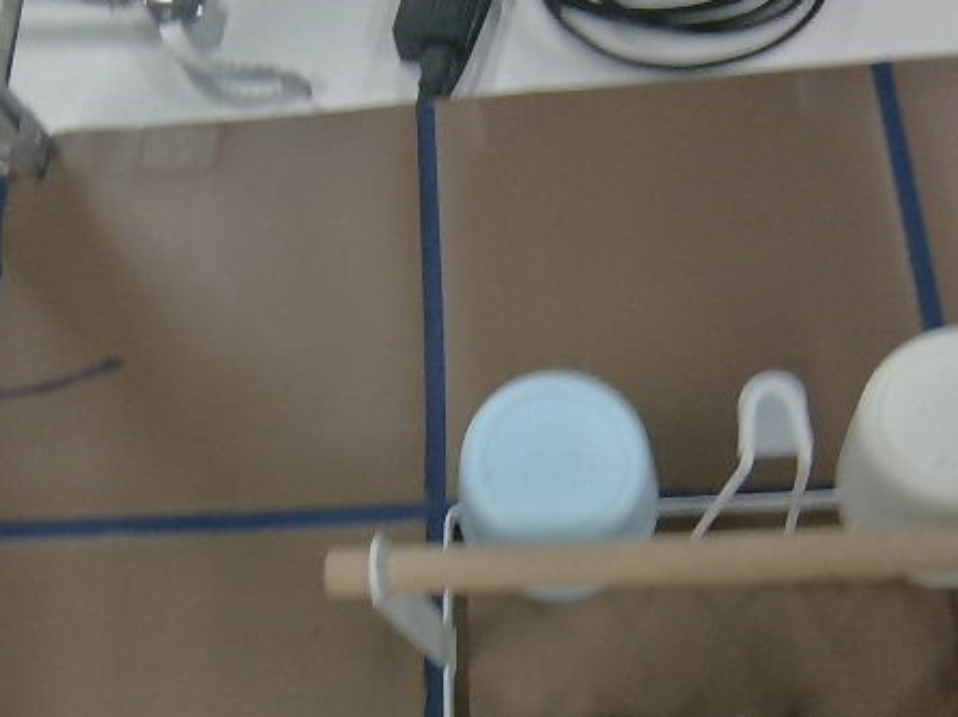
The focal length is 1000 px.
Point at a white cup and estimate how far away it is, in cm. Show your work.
Location: (558, 470)
Opposite edges: (462, 459), (652, 454)
Size in pixels = √((652 − 462)² + (459 − 454)²) = 190 px
Physical size ≈ 5.8 cm
Distance = focal length × physical size ÷ size in pixels = 1000 × 5.8 ÷ 190 = 30.5 cm
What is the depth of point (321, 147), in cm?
53.9
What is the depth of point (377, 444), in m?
0.484
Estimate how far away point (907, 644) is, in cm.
42.7
